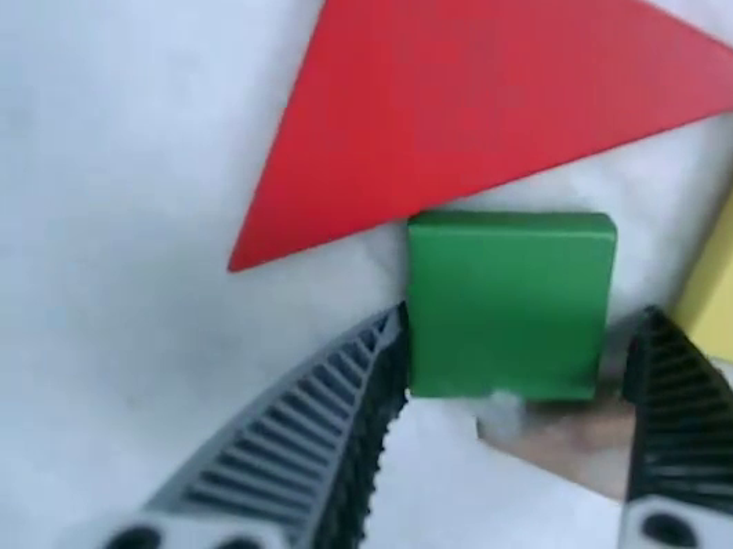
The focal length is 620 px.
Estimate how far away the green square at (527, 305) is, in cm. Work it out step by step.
Actual size ≈ 3.4 cm
Opposite edges: (407, 303), (606, 307)
Size in the image = √((606 − 407)² + (307 − 303)²) = 199 px
Distance = focal length × actual size ÷ size in the image = 620 × 3.4 ÷ 199 = 10.6 cm
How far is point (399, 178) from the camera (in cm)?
9.9
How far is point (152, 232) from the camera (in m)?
0.111
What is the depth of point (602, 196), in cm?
10.8
